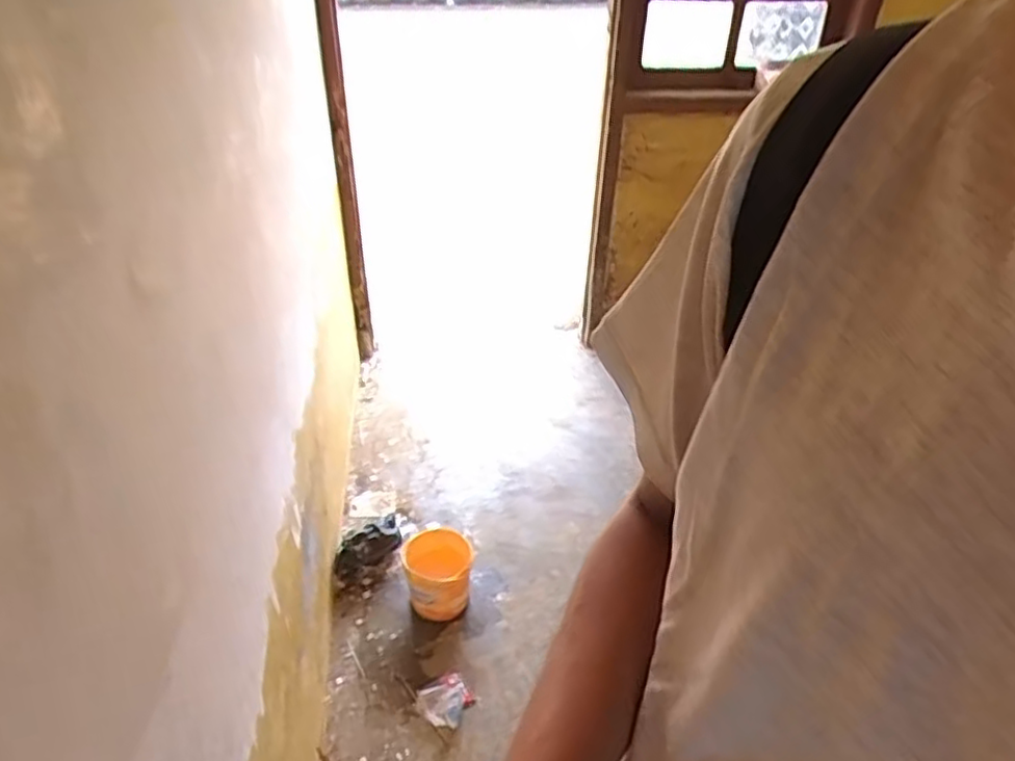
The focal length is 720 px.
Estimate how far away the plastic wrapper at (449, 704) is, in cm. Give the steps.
Endpoints: (423, 716), (468, 689)
Real size ≈ 11.3 cm
Size in the image = sqrt((468 - 423)^2 + (716 - 689)^2) = 52 px
Depth = focal length * real size / size in the image = 720 * 11.3 / 52 = 156.5 cm
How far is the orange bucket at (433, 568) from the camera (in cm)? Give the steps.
Endpoints: (437, 526), (437, 622)
Real size ≈ 22.3 cm
Size in the image = 622 - 526 = 96 px
Depth = focal length * real size / size in the image = 720 * 22.3 / 96 = 167.2 cm
